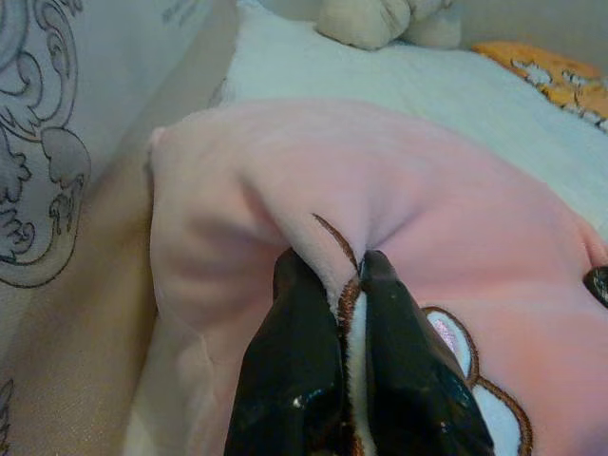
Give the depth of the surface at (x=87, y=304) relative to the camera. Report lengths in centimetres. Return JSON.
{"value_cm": 20.3}

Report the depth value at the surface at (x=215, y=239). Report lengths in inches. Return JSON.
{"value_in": 5.0}

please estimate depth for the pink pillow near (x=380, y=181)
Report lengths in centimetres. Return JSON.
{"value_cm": 12.1}

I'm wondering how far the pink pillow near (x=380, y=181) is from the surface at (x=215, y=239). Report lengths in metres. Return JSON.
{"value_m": 0.056}

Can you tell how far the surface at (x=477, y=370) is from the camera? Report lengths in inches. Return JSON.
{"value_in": 3.7}

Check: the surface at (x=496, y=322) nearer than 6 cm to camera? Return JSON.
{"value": false}

